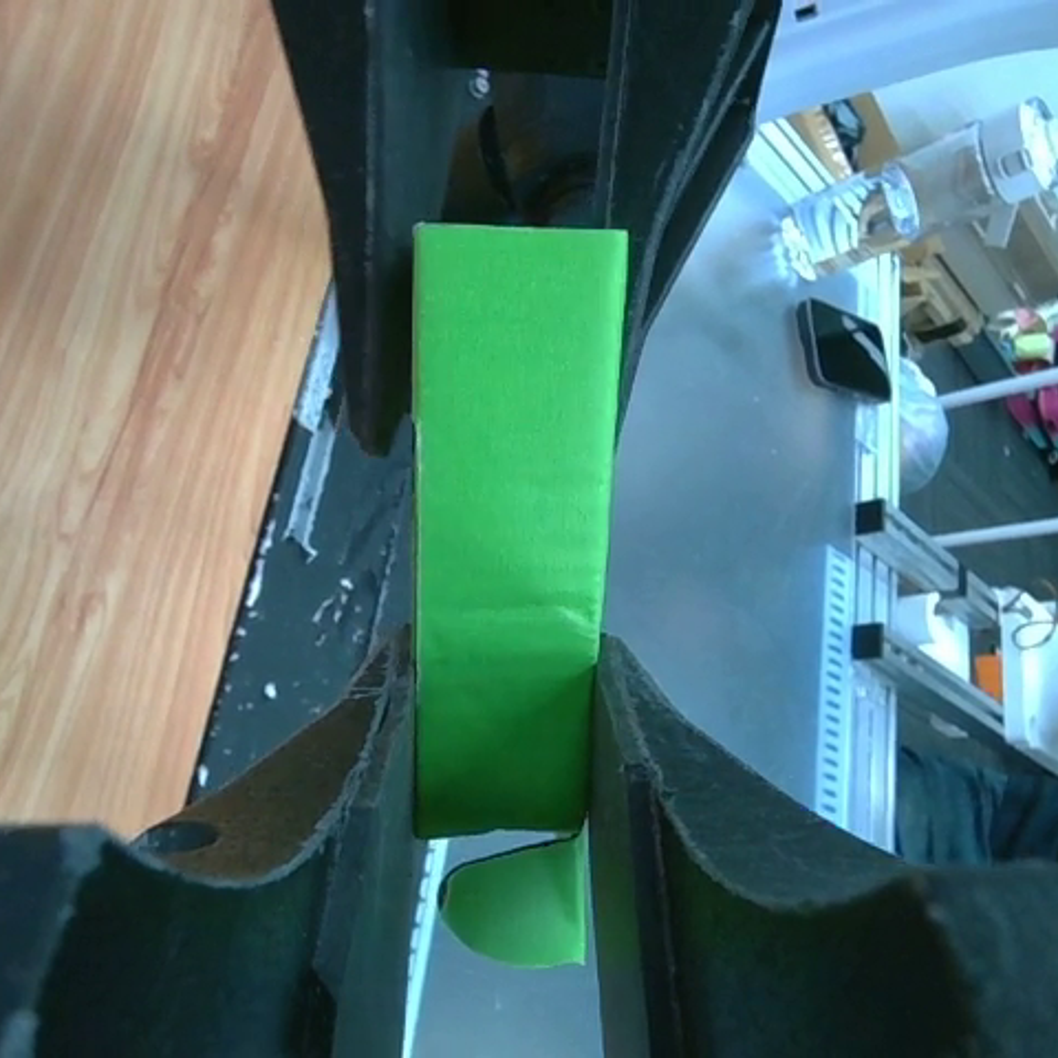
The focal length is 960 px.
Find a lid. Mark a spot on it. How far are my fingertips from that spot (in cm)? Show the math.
Where the fingertips would meet: pixel (508, 650), depth ~ 14.9 cm
Lid: pixel (1023, 137), depth ~ 65.2 cm
Forward = object depth - fingertip depth = 65.2 - 14.9 = 50.3 cm
Right of the fingertips ~ 35.1 cm
Down from the fingertips ~ -29.4 cm
Straight-line distance = sqrt(forward**2 + right**2 + down**2) = sqrt(50.3**2 + 35.1**2 + (-29.4)**2) = 68.0 cm
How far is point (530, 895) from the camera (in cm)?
13.8
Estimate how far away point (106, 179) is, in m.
0.383
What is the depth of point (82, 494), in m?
0.356
